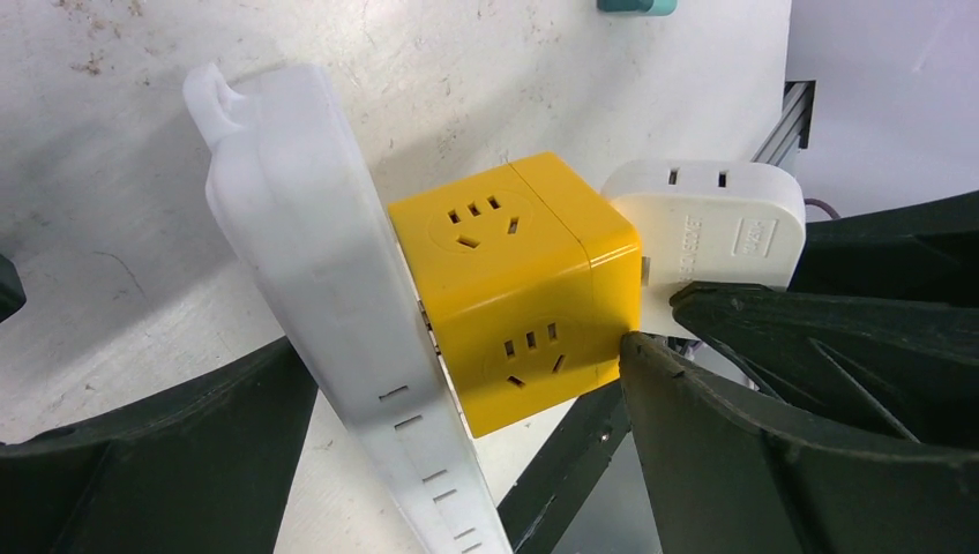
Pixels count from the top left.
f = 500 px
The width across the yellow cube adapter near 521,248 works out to 5.6cm.
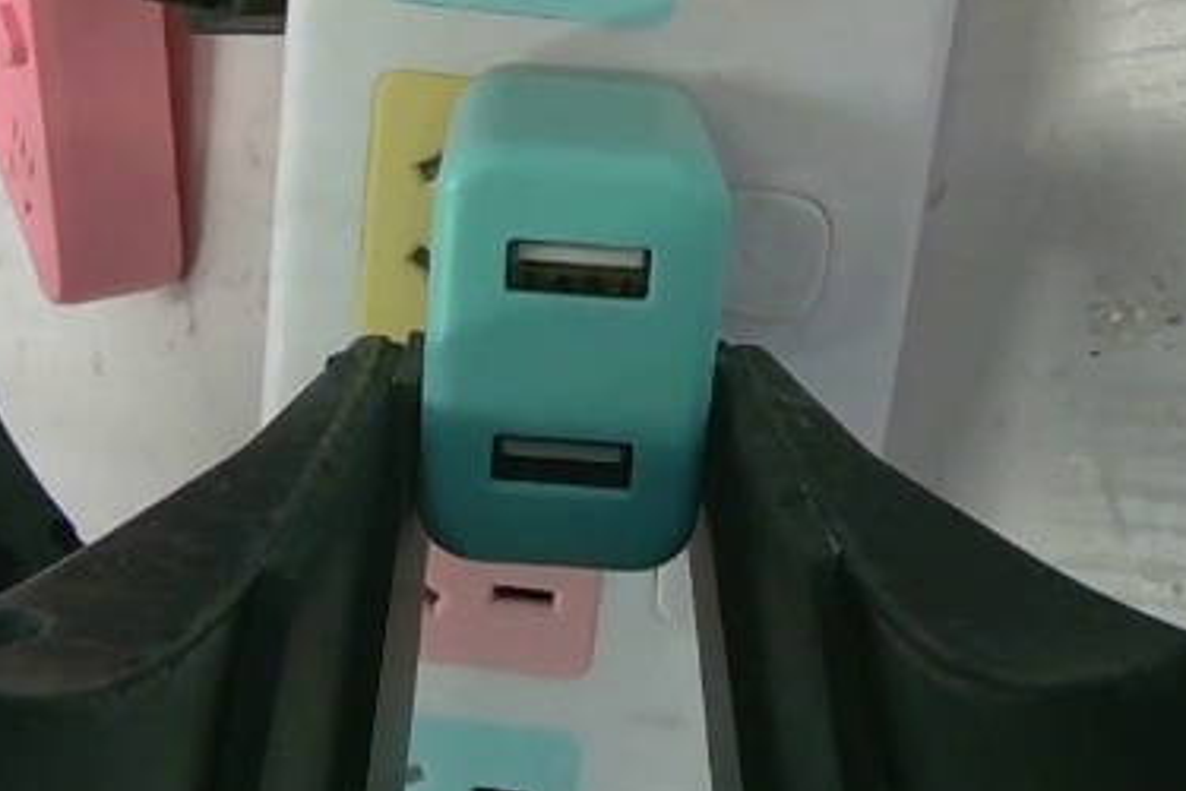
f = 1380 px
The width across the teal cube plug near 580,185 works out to 2.6cm.
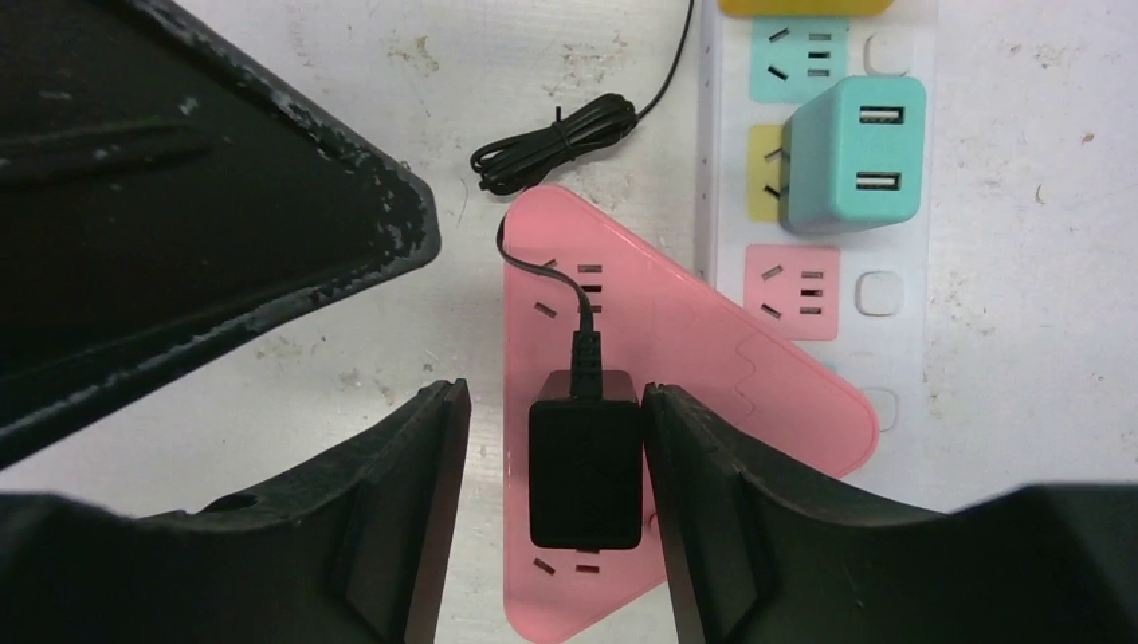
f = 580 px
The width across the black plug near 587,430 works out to 2.6cm.
